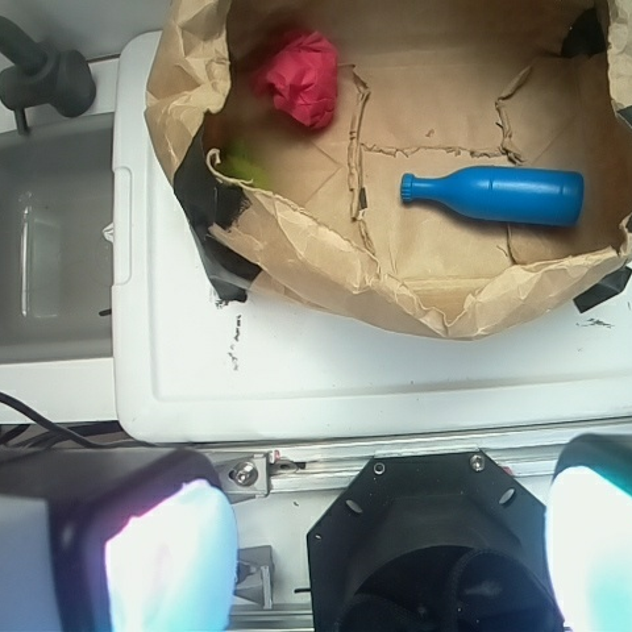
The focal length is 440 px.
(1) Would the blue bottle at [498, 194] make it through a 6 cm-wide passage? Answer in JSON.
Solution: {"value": true}
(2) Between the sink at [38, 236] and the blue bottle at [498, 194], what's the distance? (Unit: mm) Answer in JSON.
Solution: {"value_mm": 372}
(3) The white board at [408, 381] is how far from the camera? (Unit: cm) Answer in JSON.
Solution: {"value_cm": 28.1}
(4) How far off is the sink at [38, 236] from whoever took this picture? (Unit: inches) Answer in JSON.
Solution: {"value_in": 13.8}
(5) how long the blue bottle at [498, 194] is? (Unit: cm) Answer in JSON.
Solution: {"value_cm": 11.1}
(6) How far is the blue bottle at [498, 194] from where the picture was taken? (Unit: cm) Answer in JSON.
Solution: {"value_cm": 26.4}
